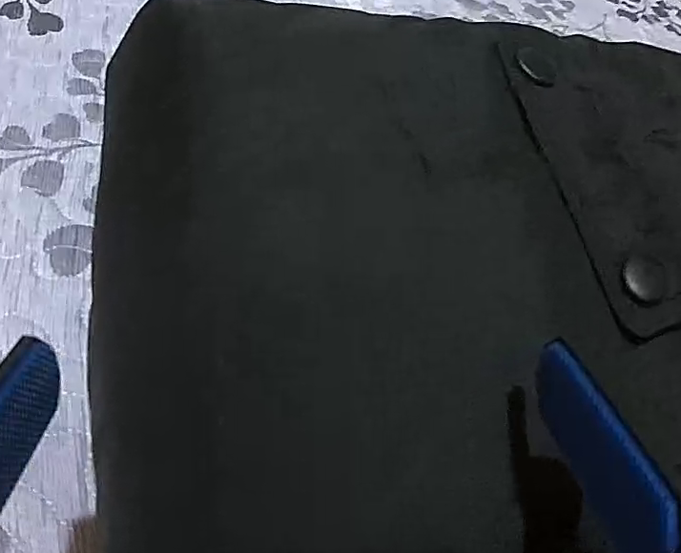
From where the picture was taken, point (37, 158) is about twenty-four centimetres away.
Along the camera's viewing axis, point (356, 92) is seventeen centimetres out.
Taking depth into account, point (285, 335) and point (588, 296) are eight centimetres apart.
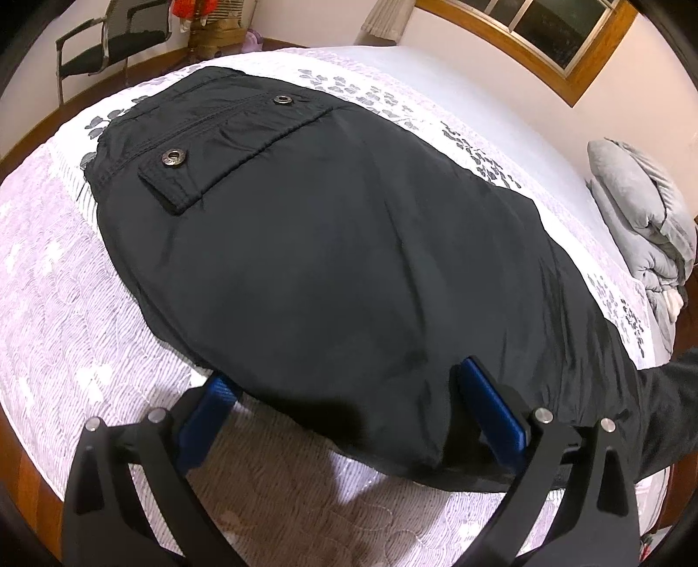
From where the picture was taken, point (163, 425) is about six centimetres away.
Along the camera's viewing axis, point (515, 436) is six centimetres out.
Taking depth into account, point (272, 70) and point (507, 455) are forty-one centimetres apart.
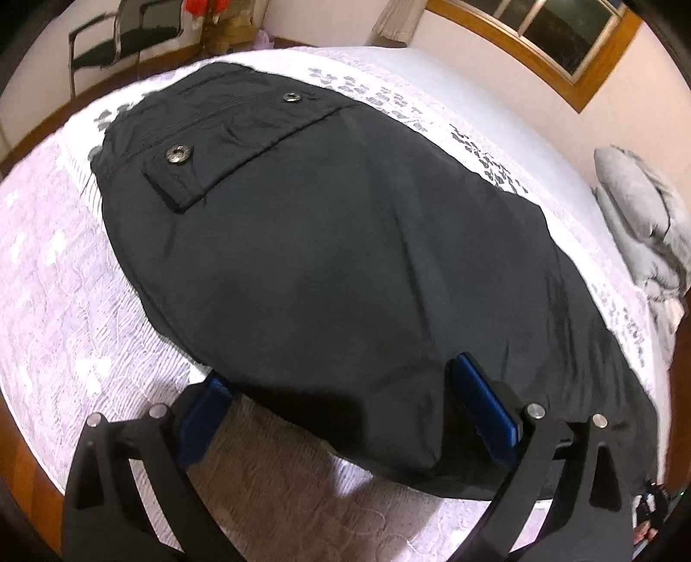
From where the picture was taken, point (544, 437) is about five centimetres away.
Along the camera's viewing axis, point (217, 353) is eight centimetres out.
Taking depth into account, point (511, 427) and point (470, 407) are three centimetres apart.
